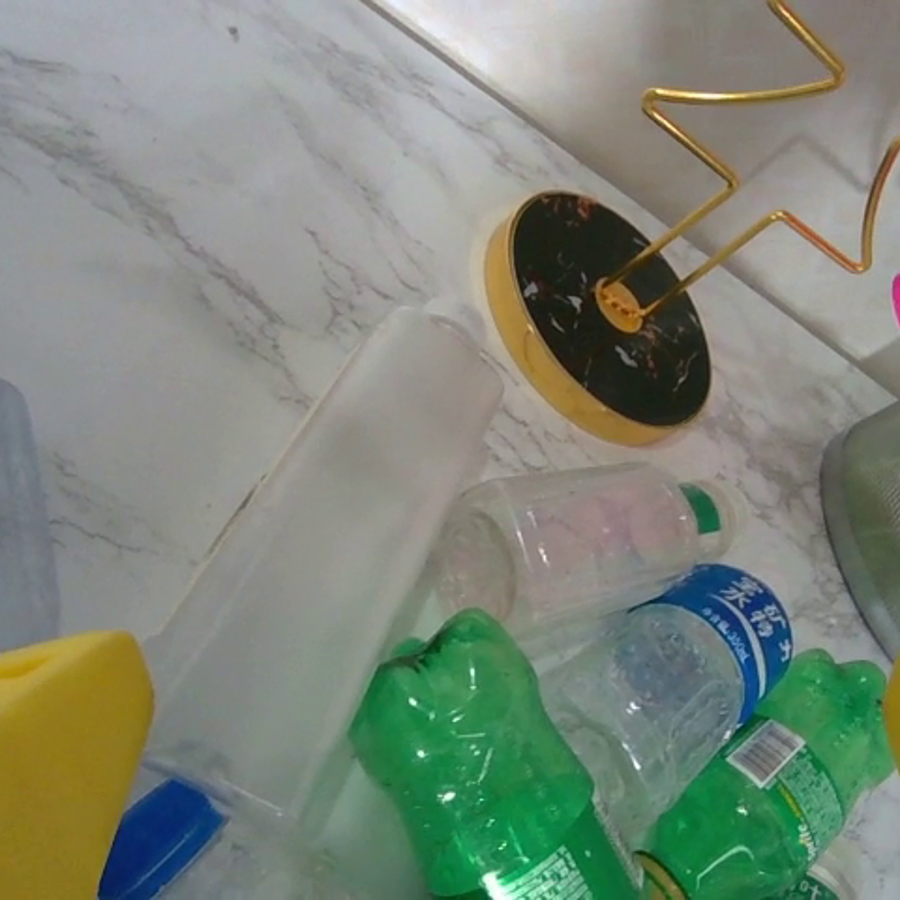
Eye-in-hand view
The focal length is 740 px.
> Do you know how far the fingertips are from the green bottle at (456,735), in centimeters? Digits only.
13.6
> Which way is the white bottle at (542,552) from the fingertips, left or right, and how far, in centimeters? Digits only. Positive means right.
0.8
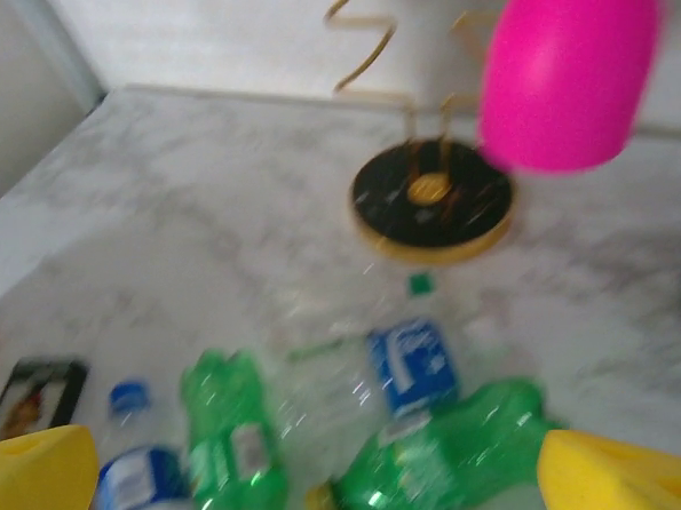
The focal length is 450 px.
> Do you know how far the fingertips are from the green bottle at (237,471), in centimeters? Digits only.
20.1
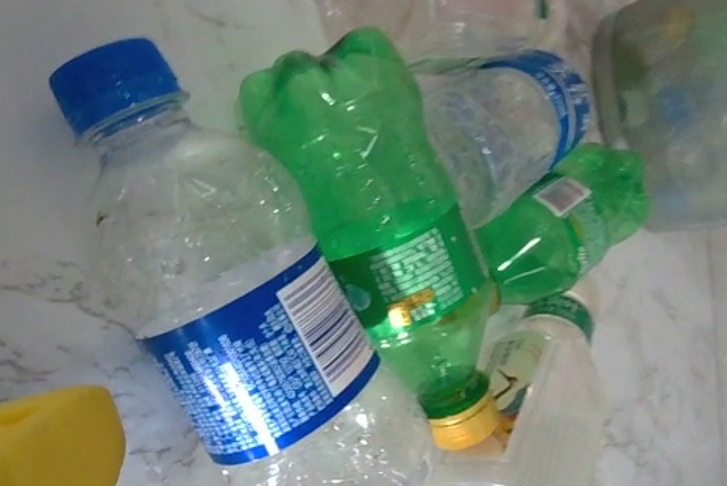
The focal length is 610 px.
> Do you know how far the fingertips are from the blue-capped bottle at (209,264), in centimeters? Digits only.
8.1
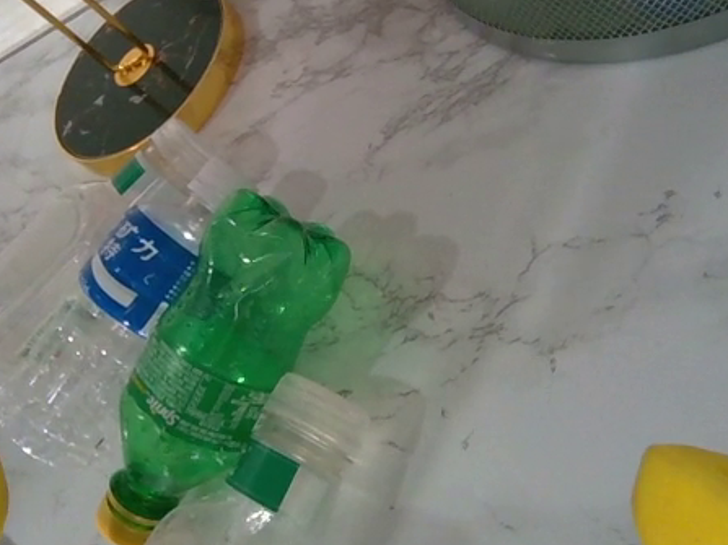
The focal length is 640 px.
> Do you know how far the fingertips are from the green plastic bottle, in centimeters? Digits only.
16.1
